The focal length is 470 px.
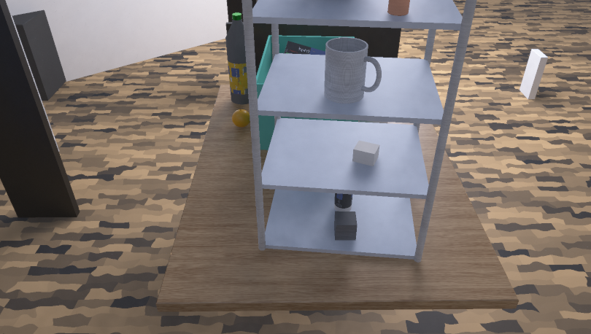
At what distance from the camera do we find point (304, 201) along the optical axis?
1.22 meters

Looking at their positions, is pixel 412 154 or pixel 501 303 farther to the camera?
pixel 412 154

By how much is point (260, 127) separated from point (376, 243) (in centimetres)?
51.5

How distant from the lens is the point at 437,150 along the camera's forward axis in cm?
88.4

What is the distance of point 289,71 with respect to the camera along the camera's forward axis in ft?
3.38

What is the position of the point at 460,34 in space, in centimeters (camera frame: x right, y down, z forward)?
(26.9, -21.5, 75.5)

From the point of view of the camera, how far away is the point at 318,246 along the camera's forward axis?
108.3cm

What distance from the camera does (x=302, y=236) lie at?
1109 millimetres

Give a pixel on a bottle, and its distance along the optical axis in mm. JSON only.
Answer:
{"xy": [237, 61], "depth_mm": 1590}

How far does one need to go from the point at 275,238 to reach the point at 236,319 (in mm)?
981

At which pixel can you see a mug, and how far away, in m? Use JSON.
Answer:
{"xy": [347, 70], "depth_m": 0.864}

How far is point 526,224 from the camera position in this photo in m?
2.41

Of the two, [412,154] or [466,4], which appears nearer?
[466,4]

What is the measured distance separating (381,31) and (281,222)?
1250mm

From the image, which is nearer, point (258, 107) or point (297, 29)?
point (258, 107)

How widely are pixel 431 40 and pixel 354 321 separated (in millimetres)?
1281

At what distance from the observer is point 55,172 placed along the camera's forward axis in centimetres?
230.3

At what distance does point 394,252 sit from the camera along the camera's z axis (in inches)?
41.90

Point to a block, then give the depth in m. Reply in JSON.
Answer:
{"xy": [345, 225], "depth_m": 1.070}

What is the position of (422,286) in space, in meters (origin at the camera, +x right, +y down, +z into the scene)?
(0.273, 0.256, 0.998)
